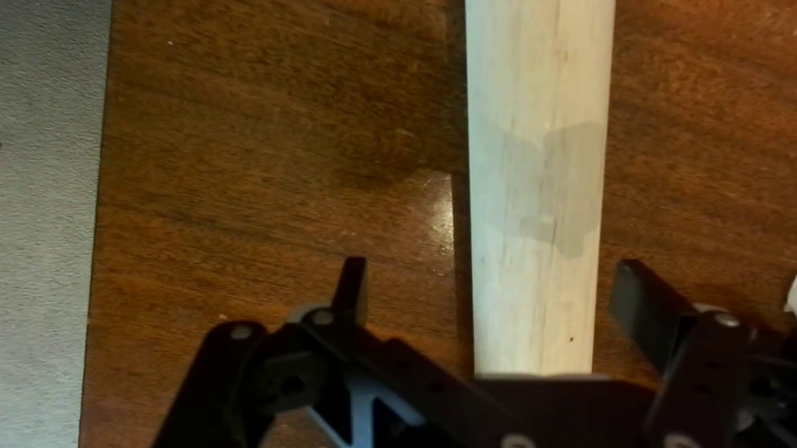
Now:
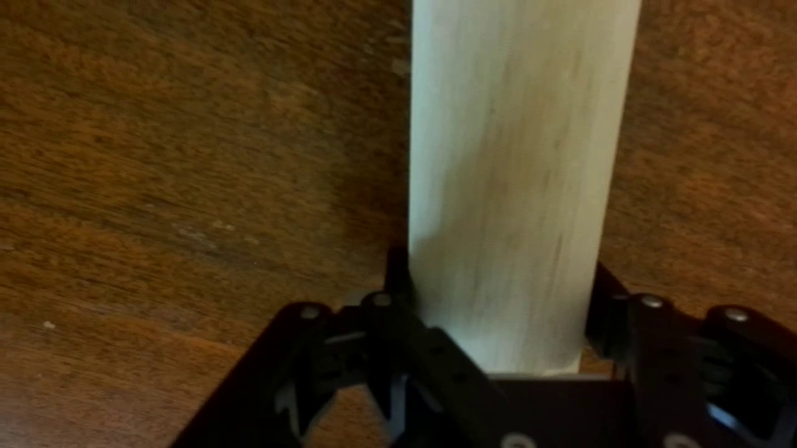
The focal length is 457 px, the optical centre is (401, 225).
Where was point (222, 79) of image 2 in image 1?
[349, 131]
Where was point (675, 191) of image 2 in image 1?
[668, 182]
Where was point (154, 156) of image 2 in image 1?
[301, 187]
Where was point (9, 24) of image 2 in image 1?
[209, 108]
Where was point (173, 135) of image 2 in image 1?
[315, 172]
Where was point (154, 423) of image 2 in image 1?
hidden
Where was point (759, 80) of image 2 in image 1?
[717, 100]
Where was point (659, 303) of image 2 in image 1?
on the gripper
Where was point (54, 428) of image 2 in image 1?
hidden
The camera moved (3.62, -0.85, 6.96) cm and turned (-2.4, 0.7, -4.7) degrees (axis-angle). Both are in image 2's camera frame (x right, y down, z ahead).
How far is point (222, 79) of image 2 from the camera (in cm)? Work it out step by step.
Match in image 1: (349, 131)
Lens distortion: small
Without the rotation = (349, 131) rotated by (2.4, -0.7, 4.7) degrees = (352, 107)
Disparity in x = 352 - 222 = 130 px
Pixels from centre = 352 - 401 = -49 px
Depth = (focal length * move right - pixels from centre * move ahead) / disparity = (457 * 3.62 - (-49) * 6.96) / 130 = (1654.34 - (-341.04)) / 130 = 1995.38 / 130 = 15.3 cm
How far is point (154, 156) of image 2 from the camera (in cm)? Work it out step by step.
Match in image 1: (301, 187)
Lens distortion: small
Without the rotation = (301, 187) rotated by (2.4, -0.7, 4.7) degrees = (299, 159)
Disparity in x = 299 - 154 = 145 px
Pixels from centre = 299 - 401 = -102 px
Depth = (focal length * move right - pixels from centre * move ahead) / disparity = (457 * 3.62 - (-102) * 6.96) / 145 = (1654.34 - (-709.92)) / 145 = 2364.26 / 145 = 16.3 cm
